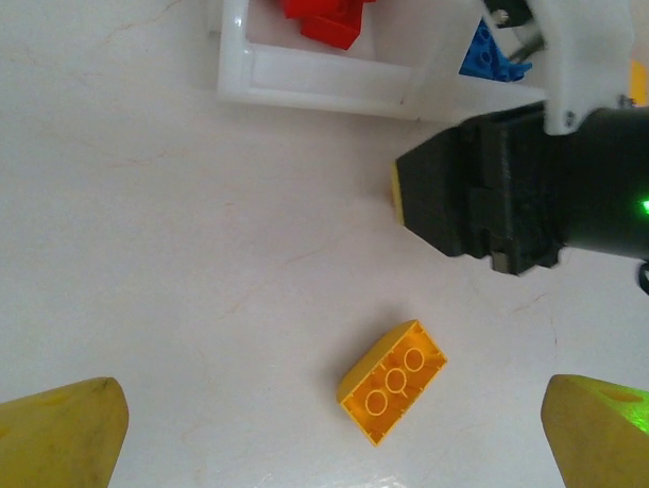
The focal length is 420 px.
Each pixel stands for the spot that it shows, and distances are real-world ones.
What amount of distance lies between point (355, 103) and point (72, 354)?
0.19 metres

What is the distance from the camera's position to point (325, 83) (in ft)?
0.71

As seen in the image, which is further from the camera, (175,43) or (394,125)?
(394,125)

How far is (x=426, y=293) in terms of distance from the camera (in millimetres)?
265

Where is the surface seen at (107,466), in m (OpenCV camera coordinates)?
(-0.046, 0.047, 0.088)

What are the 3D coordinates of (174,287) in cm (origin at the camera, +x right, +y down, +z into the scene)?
(-7.5, 2.2, 20.9)

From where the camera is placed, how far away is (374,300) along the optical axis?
0.822ft

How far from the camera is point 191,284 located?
0.21 meters

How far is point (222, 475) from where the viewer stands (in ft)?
0.67

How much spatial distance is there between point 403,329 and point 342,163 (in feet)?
0.34

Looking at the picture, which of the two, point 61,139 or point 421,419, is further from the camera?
point 421,419

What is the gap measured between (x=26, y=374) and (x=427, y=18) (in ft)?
0.85

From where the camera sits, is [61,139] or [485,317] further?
[485,317]

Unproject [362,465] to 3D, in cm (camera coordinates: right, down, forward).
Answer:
(2.1, 12.4, 23.3)

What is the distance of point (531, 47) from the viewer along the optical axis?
157 millimetres

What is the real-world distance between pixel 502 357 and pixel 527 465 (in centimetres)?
7.2

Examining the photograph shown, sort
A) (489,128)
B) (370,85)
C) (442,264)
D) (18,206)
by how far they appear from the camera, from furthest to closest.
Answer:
(442,264), (370,85), (18,206), (489,128)

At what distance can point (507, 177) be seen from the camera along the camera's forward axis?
15.1 centimetres

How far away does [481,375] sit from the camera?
0.27 meters

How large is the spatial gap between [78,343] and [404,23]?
24.2cm

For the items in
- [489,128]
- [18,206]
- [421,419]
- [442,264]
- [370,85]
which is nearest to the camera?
[489,128]

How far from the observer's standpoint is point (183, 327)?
208 mm

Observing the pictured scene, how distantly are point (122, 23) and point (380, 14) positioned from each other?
6.11 inches
